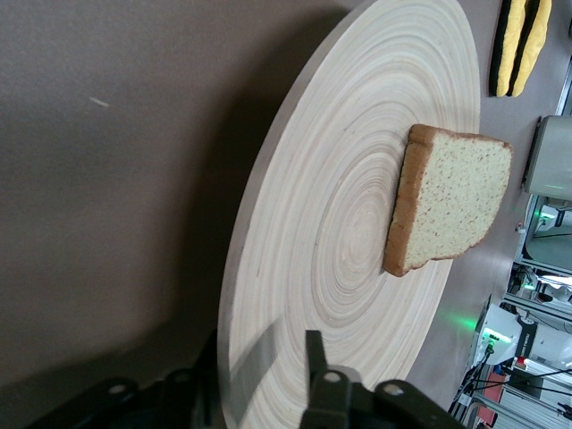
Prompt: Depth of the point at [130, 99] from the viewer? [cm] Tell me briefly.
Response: The point at [130, 99] sits 10.8 centimetres from the camera.

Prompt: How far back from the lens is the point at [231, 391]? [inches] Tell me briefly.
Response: The point at [231, 391] sits 4.7 inches from the camera.

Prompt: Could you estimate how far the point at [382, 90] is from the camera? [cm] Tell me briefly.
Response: The point at [382, 90] has a depth from the camera of 18.6 centimetres.

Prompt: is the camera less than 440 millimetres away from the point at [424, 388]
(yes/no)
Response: No

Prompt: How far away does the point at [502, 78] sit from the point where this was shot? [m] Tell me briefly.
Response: The camera is separated from the point at [502, 78] by 0.461 metres.

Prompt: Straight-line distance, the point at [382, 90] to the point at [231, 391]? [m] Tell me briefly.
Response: The point at [382, 90] and the point at [231, 391] are 0.161 metres apart.

